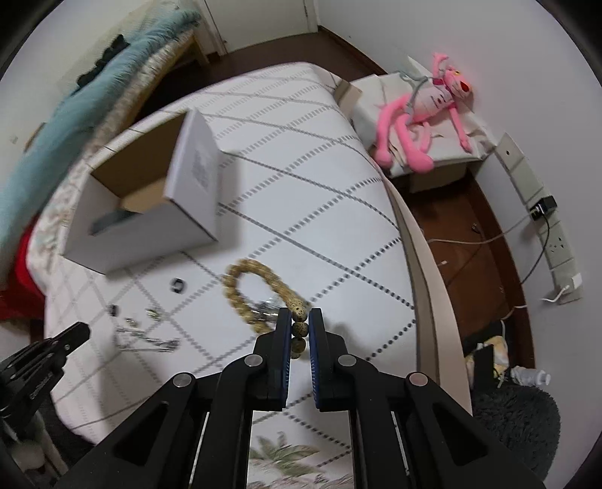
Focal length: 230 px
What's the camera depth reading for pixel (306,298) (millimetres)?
164

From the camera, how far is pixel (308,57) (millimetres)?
1120

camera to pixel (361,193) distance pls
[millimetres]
185

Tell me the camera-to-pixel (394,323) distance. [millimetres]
147

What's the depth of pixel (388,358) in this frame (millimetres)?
139

